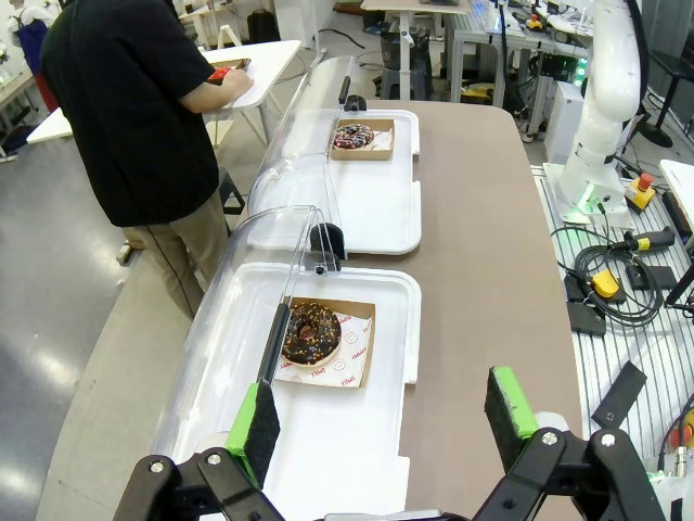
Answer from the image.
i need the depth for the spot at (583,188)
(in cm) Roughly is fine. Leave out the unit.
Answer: 83
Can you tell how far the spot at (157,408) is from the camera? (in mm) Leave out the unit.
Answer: 1401
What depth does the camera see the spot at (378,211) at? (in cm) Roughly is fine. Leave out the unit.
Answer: 70
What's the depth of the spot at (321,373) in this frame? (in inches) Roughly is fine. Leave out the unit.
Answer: 20
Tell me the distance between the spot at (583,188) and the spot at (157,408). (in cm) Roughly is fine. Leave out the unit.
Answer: 165
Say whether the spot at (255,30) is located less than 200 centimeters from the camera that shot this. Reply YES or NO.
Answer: NO
